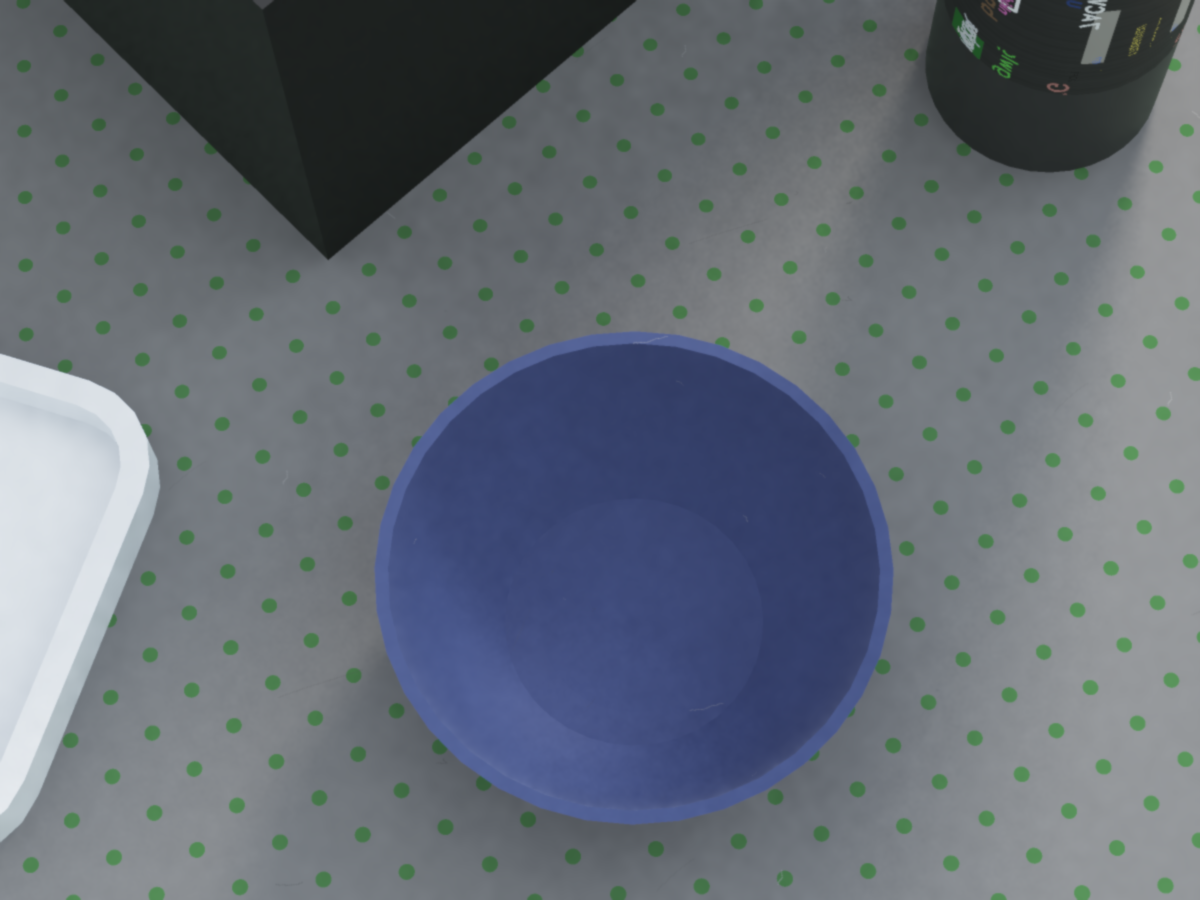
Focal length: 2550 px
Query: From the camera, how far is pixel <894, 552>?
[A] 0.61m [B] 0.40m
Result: A
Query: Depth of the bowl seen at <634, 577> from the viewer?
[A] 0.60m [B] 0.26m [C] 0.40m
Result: A
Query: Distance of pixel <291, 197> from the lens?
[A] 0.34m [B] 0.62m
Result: B
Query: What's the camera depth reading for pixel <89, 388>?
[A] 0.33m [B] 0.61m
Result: B
